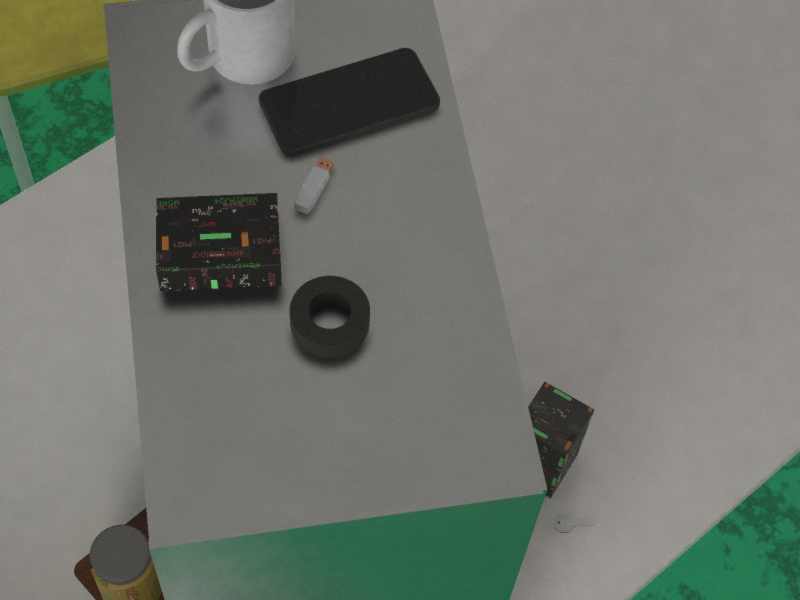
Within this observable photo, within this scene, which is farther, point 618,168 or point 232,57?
point 618,168

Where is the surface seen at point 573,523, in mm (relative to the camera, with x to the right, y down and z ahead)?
(203, 262, 1676)

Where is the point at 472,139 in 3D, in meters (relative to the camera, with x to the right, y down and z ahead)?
(0.099, -0.219, 1.952)

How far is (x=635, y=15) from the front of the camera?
207.7 centimetres

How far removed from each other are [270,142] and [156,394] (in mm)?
244

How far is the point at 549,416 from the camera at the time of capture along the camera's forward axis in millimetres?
1606

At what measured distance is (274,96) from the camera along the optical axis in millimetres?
1195

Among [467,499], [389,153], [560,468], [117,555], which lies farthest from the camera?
[560,468]

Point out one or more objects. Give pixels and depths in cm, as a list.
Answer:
- phone (348, 101): 119.6 cm
- box (558, 431): 159.7 cm

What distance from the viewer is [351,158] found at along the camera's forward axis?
3.861 feet

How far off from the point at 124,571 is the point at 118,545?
0.03m

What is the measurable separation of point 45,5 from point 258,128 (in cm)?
152.7

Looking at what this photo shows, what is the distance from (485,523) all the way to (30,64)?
1700 millimetres

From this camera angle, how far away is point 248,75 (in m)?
1.20

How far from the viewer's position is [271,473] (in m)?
1.03

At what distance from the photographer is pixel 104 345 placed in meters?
1.77

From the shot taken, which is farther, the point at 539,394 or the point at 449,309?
the point at 539,394

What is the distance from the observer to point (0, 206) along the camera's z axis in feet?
6.12
